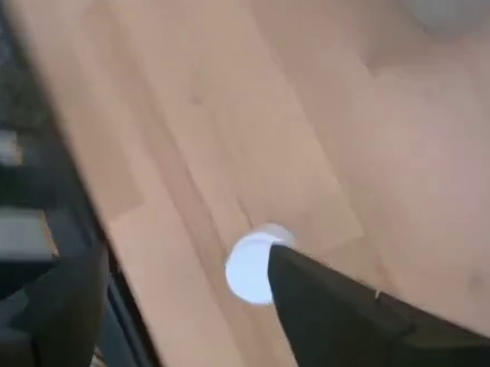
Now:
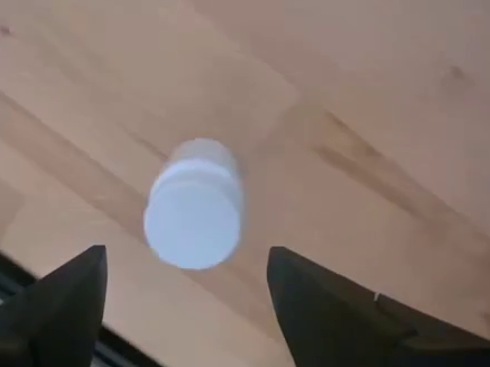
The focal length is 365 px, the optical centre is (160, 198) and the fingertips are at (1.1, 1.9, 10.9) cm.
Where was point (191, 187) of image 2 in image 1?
[262, 252]
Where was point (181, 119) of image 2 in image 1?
[276, 208]
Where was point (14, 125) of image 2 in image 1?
[167, 156]
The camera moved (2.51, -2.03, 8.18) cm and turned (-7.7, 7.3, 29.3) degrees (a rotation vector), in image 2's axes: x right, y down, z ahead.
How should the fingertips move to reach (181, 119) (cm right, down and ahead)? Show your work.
Match in image 1: (276, 208)
Lens distortion: small
With the camera's turn undone = (276, 208) rotated by (7.7, -7.3, -29.3) degrees = (208, 115)
Parallax in x = 208 - 181 = 27 px
Pixels from centre = 208 - 160 = 48 px
Depth = (focal length * move right - pixels from centre * move ahead) / parallax = (365 * 2.51 - 48 * 8.18) / 27 = (916.15 - 392.64) / 27 = 523.51 / 27 = 19.4 cm
Right of the camera = (x - centre x) * depth / focal length = (181 - 160) * 19.4 / 365 = 1.1 cm
Down from the camera = (y - centre y) * depth / focal length = (119 - 198) * 19.4 / 365 = -4.2 cm
Offset = (right, down, depth) - fingertips = (1.1, -4.2, 19.4) - (1.1, 1.9, 10.9) = (0.0, -6.1, 8.5) cm
Between the fingers? no
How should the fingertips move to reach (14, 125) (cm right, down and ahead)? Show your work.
Match in image 1: (167, 156)
Lens distortion: small
With the camera's turn undone = (167, 156) rotated by (7.7, -7.3, -29.3) degrees = (87, 121)
Parallax in x = 87 - 14 = 73 px
Pixels from centre = 87 - 160 = -73 px
Depth = (focal length * move right - pixels from centre * move ahead) / parallax = (365 * 2.51 - (-73) * 8.18) / 73 = (916.15 - (-597.14)) / 73 = 1513.29 / 73 = 20.7 cm
Right of the camera = (x - centre x) * depth / focal length = (14 - 160) * 20.7 / 365 = -8.3 cm
Down from the camera = (y - centre y) * depth / focal length = (125 - 198) * 20.7 / 365 = -4.1 cm
Offset = (right, down, depth) - fingertips = (-8.3, -4.1, 20.7) - (1.1, 1.9, 10.9) = (-9.4, -6.0, 9.8) cm
Between the fingers? no
